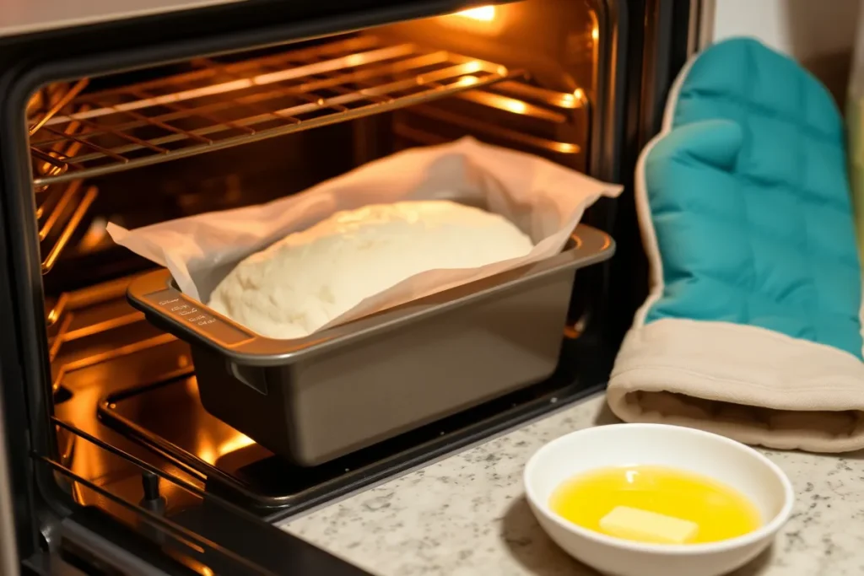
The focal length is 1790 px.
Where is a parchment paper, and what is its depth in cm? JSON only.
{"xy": [381, 182], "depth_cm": 114.8}
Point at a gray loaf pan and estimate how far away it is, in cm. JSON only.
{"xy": [375, 356], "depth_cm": 97.5}
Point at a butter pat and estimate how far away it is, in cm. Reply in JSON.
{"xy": [647, 526], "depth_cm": 89.4}
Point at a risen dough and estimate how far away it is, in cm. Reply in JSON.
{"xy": [357, 262], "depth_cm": 102.4}
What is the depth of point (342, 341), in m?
0.941
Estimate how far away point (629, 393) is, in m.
1.037
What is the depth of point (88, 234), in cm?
119.7
